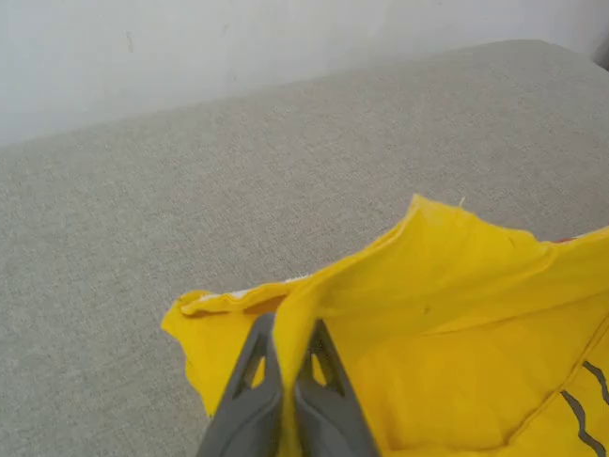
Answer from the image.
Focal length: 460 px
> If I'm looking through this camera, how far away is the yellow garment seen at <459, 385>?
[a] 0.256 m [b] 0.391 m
[a]
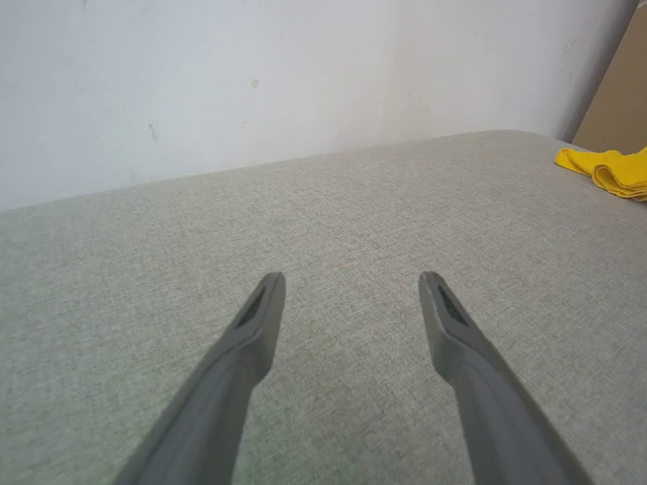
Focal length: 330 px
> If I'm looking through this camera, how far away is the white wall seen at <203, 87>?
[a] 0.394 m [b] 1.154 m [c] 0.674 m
[a]
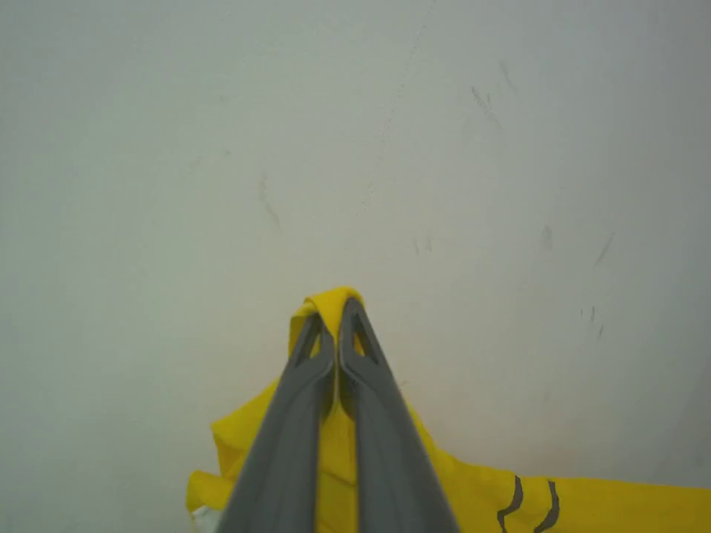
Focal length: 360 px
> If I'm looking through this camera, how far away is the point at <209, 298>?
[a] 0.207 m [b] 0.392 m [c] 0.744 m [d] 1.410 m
[a]
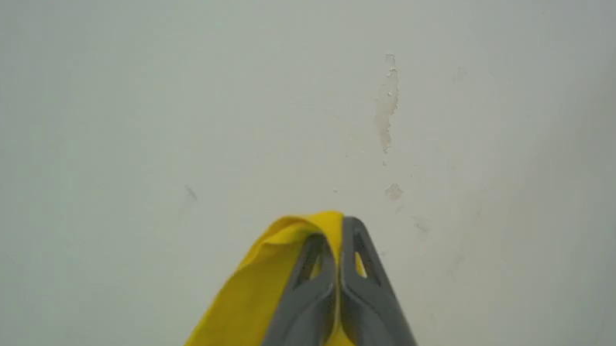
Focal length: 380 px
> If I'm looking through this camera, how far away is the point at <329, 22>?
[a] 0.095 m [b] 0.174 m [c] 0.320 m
[c]
